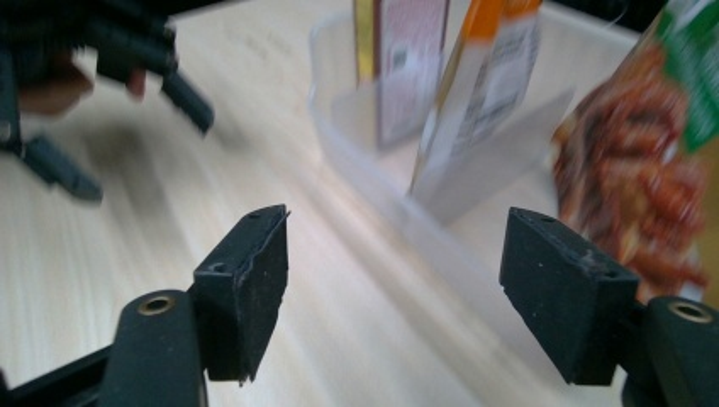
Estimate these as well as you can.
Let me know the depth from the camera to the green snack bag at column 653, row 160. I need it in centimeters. Around 13.8 centimeters
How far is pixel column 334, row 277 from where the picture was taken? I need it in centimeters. Around 21.4 centimeters
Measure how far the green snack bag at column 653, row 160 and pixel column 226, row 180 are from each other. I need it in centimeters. Around 24.6 centimeters
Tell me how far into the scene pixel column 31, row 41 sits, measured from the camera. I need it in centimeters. Around 20.1 centimeters
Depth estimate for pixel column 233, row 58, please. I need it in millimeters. Around 386 millimeters
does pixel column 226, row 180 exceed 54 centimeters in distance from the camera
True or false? False
